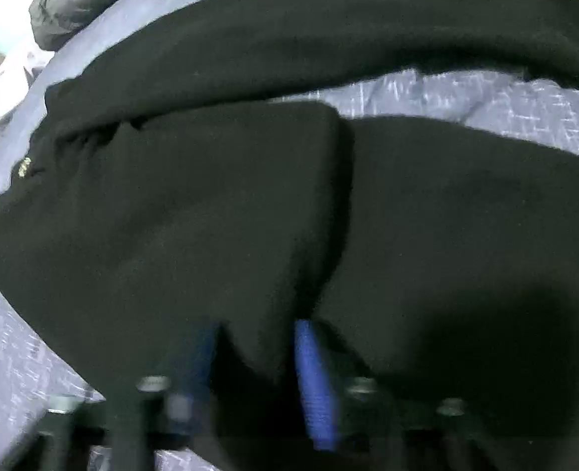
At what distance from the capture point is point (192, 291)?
0.137 m

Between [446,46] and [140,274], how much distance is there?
0.216 metres

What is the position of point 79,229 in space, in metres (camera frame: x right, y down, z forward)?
(-0.150, -0.006, 0.184)

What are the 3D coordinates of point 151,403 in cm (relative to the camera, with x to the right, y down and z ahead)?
(-3.3, 4.2, 6.2)

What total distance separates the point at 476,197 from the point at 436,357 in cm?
6.7

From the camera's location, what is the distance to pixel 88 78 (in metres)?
0.318

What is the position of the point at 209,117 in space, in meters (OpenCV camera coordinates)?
(-0.049, -0.075, 0.180)

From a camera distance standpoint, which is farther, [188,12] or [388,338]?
[188,12]

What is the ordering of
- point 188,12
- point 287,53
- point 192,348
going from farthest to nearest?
point 188,12 > point 287,53 > point 192,348

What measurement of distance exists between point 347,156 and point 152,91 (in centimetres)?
16.7

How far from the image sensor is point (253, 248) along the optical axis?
0.132m

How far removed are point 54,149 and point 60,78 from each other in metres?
0.492

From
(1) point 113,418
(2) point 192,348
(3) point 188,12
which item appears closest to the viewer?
(1) point 113,418

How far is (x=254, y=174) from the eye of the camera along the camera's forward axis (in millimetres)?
149

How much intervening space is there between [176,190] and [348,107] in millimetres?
108

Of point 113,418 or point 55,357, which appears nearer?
point 113,418

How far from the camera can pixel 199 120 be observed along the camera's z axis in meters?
0.183

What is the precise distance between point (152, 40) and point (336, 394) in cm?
37.1

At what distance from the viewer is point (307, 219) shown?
0.414 feet

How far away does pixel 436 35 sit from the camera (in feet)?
0.437

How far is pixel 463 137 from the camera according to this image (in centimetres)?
12.2

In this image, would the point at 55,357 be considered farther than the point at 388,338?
Yes

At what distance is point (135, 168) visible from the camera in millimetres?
183
